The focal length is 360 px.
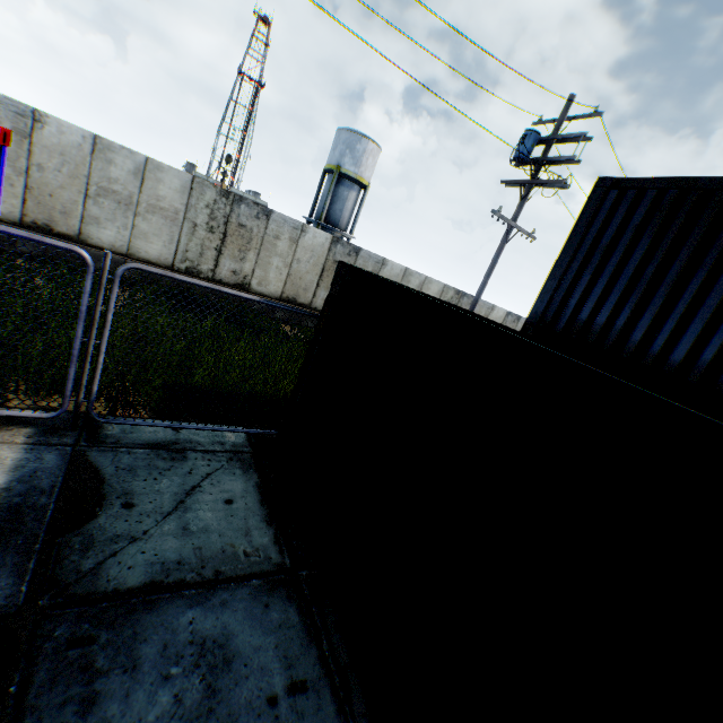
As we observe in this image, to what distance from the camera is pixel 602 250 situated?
20.4ft

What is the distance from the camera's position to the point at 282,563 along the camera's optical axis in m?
3.73

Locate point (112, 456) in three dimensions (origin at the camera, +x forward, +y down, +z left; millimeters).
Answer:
(4211, 1112, 2902)

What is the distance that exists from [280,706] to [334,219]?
3250 cm

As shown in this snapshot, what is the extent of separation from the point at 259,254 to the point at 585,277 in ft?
33.1

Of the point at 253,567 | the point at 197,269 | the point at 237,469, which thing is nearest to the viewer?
the point at 253,567

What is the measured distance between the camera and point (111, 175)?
10.1 m

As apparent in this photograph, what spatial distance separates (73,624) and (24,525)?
1.09 m

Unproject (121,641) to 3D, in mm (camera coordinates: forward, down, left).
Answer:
(2609, 2018, 1733)

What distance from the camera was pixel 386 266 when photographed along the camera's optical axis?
15.2 m

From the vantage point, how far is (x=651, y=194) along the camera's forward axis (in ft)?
18.9

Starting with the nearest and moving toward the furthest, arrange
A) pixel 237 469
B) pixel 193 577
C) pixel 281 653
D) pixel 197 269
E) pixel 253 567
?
1. pixel 281 653
2. pixel 193 577
3. pixel 253 567
4. pixel 237 469
5. pixel 197 269

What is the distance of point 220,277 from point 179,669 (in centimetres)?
1162

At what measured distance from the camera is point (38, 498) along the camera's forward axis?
3.39 metres

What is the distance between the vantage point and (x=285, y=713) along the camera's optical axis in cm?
257

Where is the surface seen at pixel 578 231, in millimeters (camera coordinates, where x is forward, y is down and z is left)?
(6574, -2373, -3955)

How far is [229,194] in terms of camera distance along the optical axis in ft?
37.9

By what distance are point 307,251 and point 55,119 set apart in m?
7.45

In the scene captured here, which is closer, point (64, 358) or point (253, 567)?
point (253, 567)

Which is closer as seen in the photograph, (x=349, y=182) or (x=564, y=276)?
(x=564, y=276)

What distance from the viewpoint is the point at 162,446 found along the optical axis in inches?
185

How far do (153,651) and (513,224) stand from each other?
1270 cm

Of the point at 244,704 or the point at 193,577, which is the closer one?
the point at 244,704
